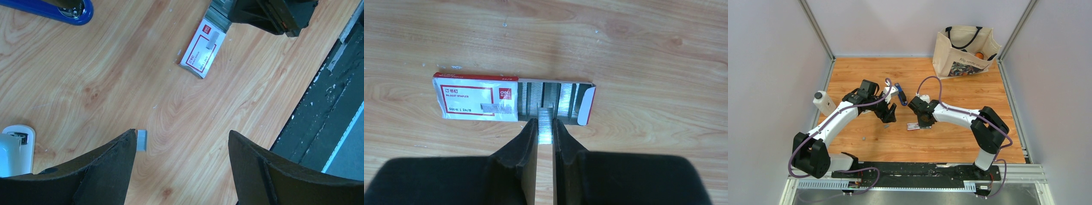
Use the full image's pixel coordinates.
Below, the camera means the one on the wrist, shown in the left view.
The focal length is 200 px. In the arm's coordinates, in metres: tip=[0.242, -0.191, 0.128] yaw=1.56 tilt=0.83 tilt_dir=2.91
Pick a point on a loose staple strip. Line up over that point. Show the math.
Loose staple strip: pixel (142, 139)
Going straight down, the gripper lands at: (161, 115)
Gap right in the image ≈ -0.026 m
Gap up in the image ≈ -0.031 m
Image right, in the arm's axes = (cos(yaw), sin(yaw)) = (cos(1.56), sin(1.56)) = (0.011, 1.000)
Image up, in the arm's axes = (-sin(yaw), cos(yaw)) = (-1.000, 0.011)
Move = gap right * image right + gap up * image up = -0.026 * (0.011, 1.000) + (-0.031) * (-1.000, 0.011) = (0.031, -0.026) m
Target = tip + move = (0.242, -0.191) + (0.031, -0.026) = (0.273, -0.217) m
Length of the move = sqrt(0.031^2 + (-0.026)^2) = 0.040 m
Lined up before the move (within 0.02 m)? 0.040 >= 0.02, so no
